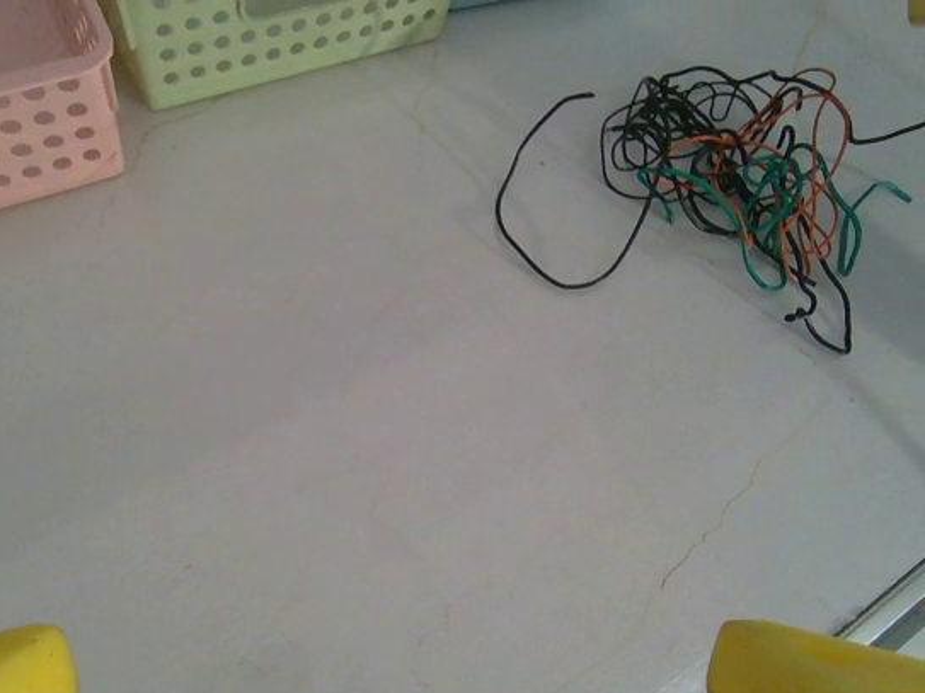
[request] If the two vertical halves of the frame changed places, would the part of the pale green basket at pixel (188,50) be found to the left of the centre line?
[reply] no
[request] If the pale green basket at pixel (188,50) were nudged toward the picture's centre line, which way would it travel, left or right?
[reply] right
